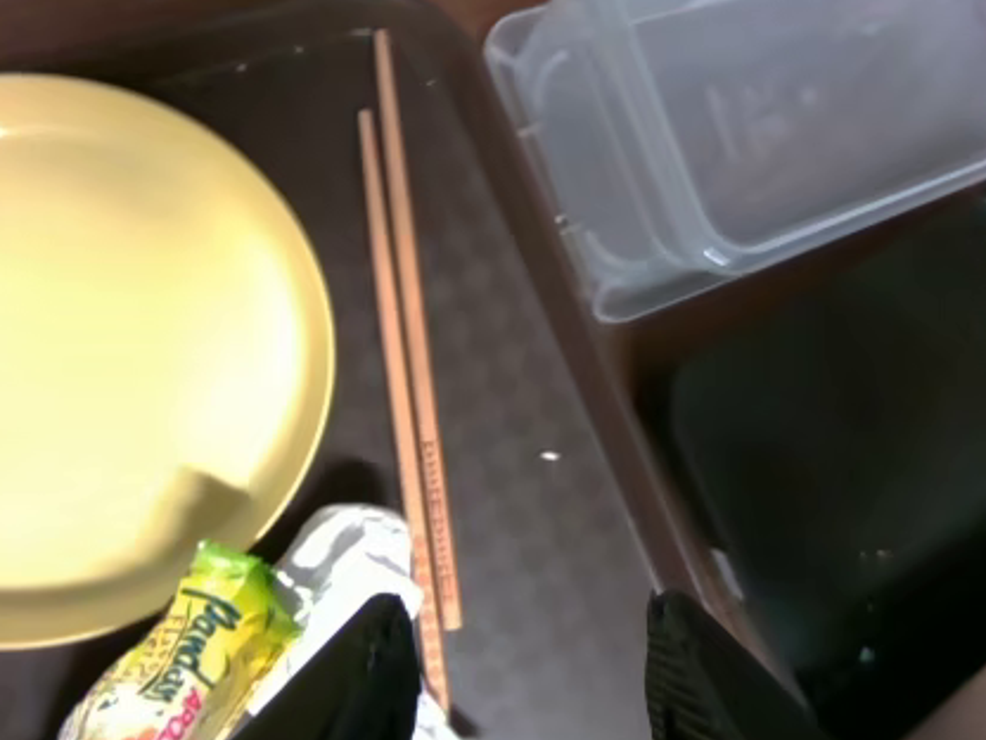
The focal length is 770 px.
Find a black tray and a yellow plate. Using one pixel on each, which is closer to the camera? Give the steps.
Black tray: pixel (927, 442), depth ~ 38.0 cm
Yellow plate: pixel (48, 337), depth ~ 25.8 cm
Compare the depths: 25.8 < 38.0
Answer: yellow plate
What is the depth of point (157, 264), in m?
0.267
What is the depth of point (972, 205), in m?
0.402
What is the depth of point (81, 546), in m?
0.258
